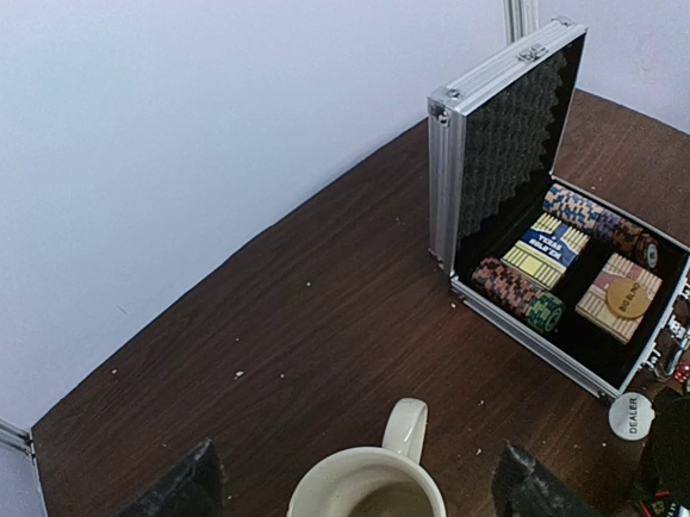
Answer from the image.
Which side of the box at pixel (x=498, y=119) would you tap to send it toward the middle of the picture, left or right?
right

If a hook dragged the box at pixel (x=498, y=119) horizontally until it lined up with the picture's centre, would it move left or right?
left

